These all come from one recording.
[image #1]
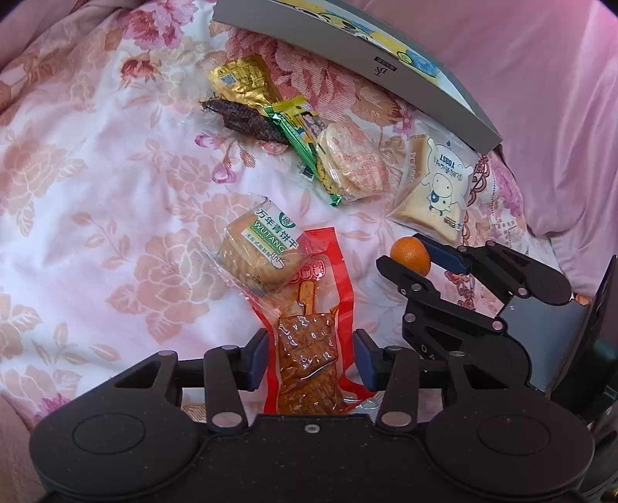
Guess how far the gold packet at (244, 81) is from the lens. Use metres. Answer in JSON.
{"result_m": 0.226}

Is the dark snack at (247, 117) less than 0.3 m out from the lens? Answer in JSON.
{"result": true}

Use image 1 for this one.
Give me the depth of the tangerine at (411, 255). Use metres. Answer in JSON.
{"result_m": 0.208}

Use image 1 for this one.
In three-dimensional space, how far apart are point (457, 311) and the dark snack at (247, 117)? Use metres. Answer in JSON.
{"result_m": 0.216}

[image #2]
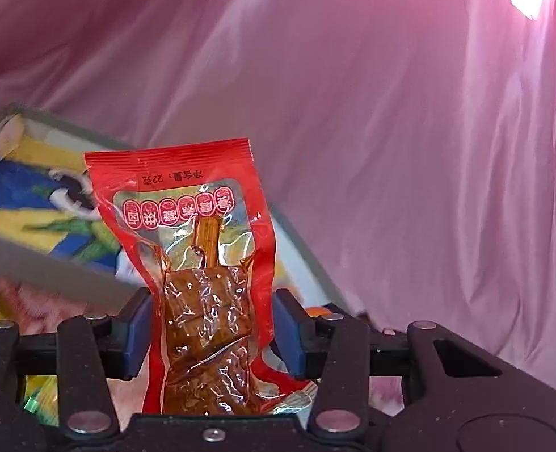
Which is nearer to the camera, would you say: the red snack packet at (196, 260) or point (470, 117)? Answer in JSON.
{"result": "red snack packet at (196, 260)"}

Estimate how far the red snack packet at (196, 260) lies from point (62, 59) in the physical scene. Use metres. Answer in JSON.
{"result_m": 0.424}

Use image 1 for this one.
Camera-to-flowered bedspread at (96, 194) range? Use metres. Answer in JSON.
{"result_m": 0.148}

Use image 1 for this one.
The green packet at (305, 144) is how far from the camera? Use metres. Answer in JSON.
{"result_m": 0.228}

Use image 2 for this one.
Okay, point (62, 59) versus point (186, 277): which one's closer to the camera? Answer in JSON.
{"result": "point (186, 277)"}

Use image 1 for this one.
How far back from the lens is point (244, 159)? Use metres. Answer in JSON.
{"result_m": 0.222}

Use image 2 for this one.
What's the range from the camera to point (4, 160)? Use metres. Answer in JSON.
{"result_m": 0.328}

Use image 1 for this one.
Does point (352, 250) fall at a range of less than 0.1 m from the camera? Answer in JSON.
{"result": false}

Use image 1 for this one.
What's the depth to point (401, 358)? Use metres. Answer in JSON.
{"result_m": 0.093}

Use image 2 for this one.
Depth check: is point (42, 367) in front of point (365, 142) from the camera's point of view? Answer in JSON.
{"result": true}

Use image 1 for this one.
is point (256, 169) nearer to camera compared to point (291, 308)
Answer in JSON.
{"result": false}

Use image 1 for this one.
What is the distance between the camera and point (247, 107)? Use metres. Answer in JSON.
{"result_m": 0.214}

